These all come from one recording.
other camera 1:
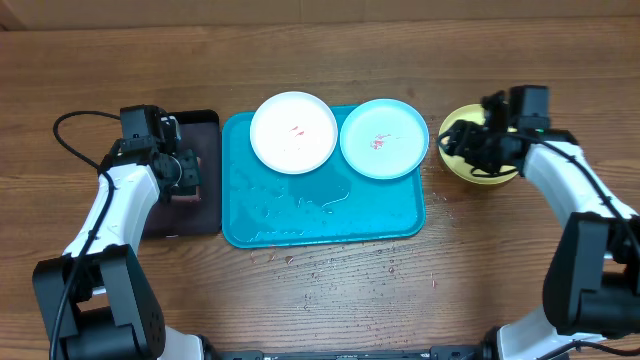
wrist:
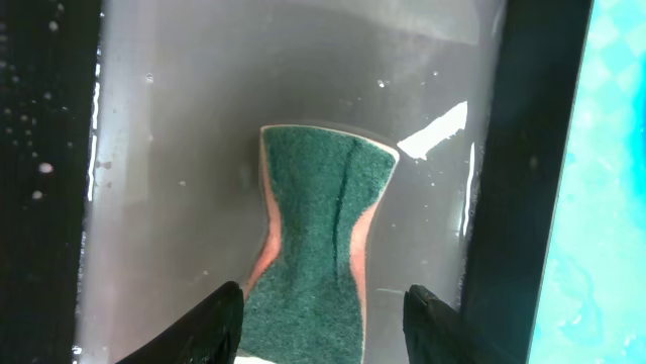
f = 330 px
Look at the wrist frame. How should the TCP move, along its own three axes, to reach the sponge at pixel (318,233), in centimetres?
0.1 left, 1.0 up, 1.9 forward
